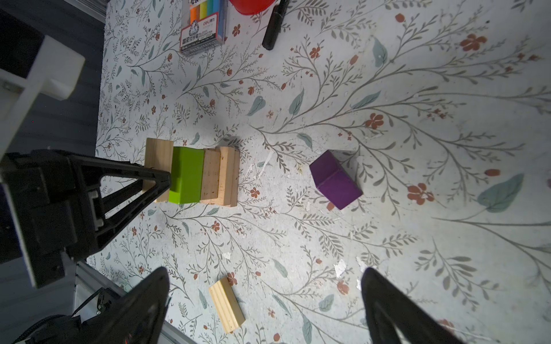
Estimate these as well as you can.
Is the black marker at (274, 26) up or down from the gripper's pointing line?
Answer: Move the gripper up.
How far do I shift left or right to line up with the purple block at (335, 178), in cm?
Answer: It's 7.0 centimeters to the right.
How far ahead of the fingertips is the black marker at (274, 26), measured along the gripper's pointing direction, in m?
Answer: Looks like 0.239 meters.
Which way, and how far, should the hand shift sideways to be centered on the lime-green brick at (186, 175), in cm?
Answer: 8.8 centimeters to the left or so.
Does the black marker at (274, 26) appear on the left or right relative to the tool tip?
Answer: My answer: right.
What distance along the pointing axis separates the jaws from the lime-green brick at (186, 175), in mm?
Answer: Looks like 130 millimeters.
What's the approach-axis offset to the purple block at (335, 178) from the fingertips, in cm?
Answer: About 10.1 centimeters, forward only.
